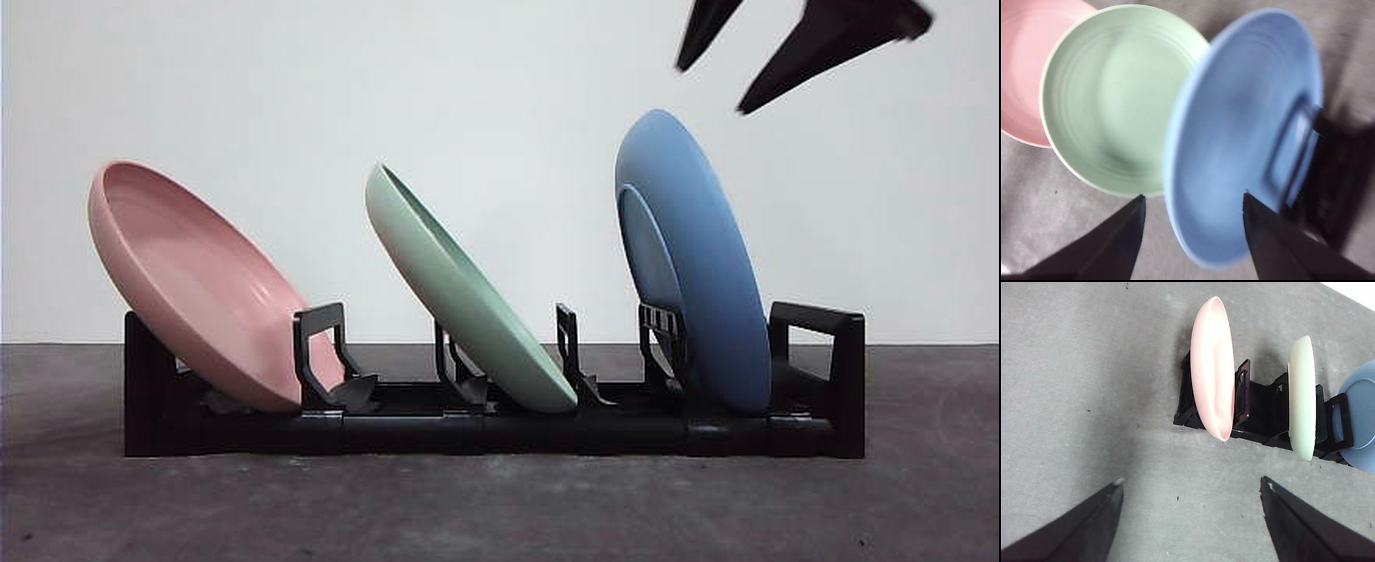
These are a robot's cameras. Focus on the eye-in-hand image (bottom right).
What is the current distance between the fingertips and the rack at pixel column 1264, row 417? 39.2 cm
